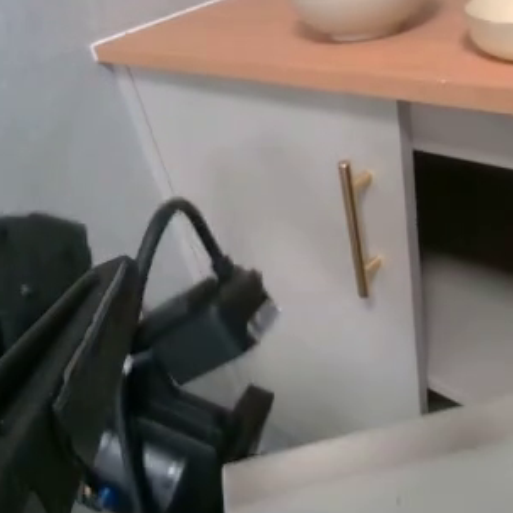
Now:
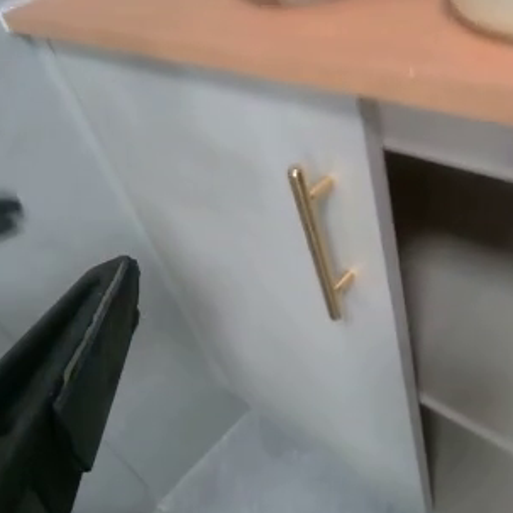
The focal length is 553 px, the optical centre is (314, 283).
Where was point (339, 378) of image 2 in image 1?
[357, 370]
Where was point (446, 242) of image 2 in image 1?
[451, 261]
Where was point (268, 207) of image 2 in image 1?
[310, 205]
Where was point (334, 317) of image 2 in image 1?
[363, 296]
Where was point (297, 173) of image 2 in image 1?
[345, 165]
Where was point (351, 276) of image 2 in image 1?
[378, 261]
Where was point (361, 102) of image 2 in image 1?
[399, 109]
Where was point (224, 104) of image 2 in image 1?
[283, 116]
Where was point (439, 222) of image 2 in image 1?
[445, 244]
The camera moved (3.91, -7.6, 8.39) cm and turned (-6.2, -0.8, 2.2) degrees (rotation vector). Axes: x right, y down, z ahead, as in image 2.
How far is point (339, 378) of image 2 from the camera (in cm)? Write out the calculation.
In image 1: (357, 370)
Lens distortion: small
With the camera's turn undone = (357, 370) rotated by (6.2, 0.8, -2.2) degrees = (366, 308)
Disparity in y = 308 − 378 = -70 px
Pixels from centre = 308 − 283 = 25 px
Depth = (focal length × move down − pixels from centre × move ahead) ÷ disparity = (553 × (-7.6) − 25 × 8.39) ÷ (-70) = (-4202.8 − 209.75) ÷ (-70) = -4412.55 ÷ (-70) = 63.0 cm
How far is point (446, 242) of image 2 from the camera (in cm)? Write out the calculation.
In image 1: (451, 261)
Lens distortion: small
With the camera's turn undone = (451, 261) rotated by (6.2, 0.8, -2.2) degrees = (459, 195)
Disparity in y = 195 − 242 = -47 px
Pixels from centre = 195 − 283 = -88 px
Depth = (focal length × move down − pixels from centre × move ahead) ÷ disparity = (553 × (-7.6) − (-88) × 8.39) ÷ (-47) = (-4202.8 − (-738.32)) ÷ (-47) = -3464.48 ÷ (-47) = 73.7 cm
